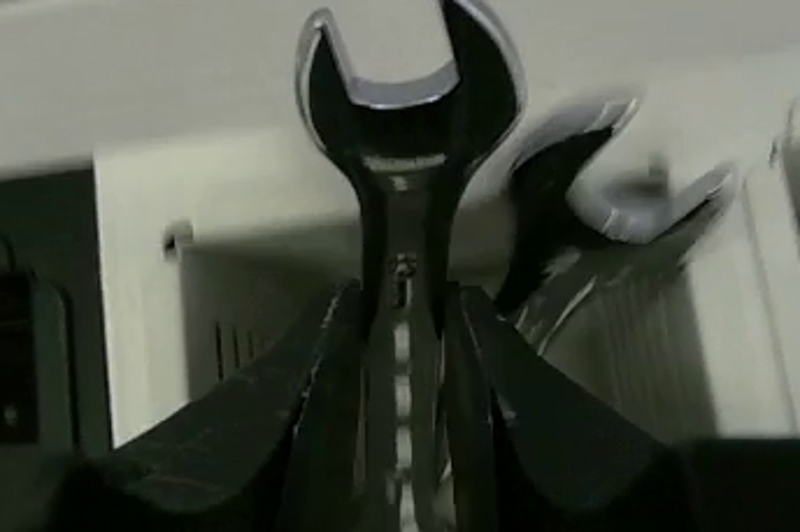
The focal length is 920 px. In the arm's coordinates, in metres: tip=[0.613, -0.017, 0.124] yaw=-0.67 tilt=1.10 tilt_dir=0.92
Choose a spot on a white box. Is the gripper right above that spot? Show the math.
White box: pixel (245, 296)
Spot straight below the gripper: (399, 303)
Error right in the picture ≈ -0.025 m
Error up in the picture ≈ 0.001 m
Picture right, in the arm's axes = (cos(yaw), sin(yaw)) = (cos(-0.67), sin(-0.67)) = (0.784, -0.621)
Picture up, in the arm's axes = (-sin(yaw), cos(yaw)) = (0.621, 0.784)
Move = error right × picture right + error up × picture up = -0.025 × (0.784, -0.621) + 0.001 × (0.621, 0.784) = (-0.019, 0.016) m
Target = tip + move = (0.613, -0.017) + (-0.019, 0.016) = (0.594, -0.001) m
Length of the move = √((-0.019)² + 0.016²) = 0.025 m
Lined up (within 0.02 m)? 0.025 ≥ 0.02, so no
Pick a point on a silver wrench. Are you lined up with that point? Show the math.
Silver wrench: pixel (408, 121)
Spot straight below the gripper: (399, 303)
Error right in the picture ≈ 0.002 m
Error up in the picture ≈ 0.020 m
Picture right, in the arm's axes = (cos(yaw), sin(yaw)) = (cos(-0.67), sin(-0.67)) = (0.784, -0.621)
Picture up, in the arm's axes = (-sin(yaw), cos(yaw)) = (0.621, 0.784)
Move = error right × picture right + error up × picture up = 0.002 × (0.784, -0.621) + 0.020 × (0.621, 0.784) = (0.014, 0.014) m
Target = tip + move = (0.613, -0.017) + (0.014, 0.014) = (0.627, -0.003) m
Length of the move = √(0.014² + 0.014²) = 0.01980 m
Lined up (within 0.02 m)? 0.01980 < 0.02, so yes
